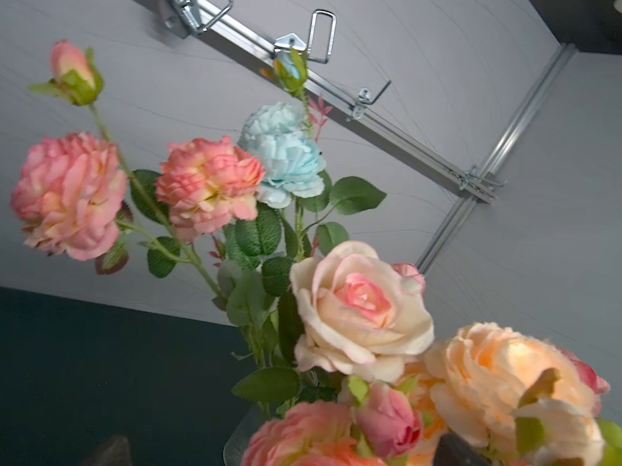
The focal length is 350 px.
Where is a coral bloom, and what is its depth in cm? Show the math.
Position in the image: (207, 184)
Opposite edges: (160, 200), (261, 164)
Span in the image = √((261 - 160)² + (200 - 164)²) = 107 px
True span ≈ 7.3 cm
Depth = focal length × true span / span in the image = 350 × 7.3 / 107 = 23.9 cm
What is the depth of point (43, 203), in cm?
19.1
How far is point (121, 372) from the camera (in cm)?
62.9
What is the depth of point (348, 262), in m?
0.195
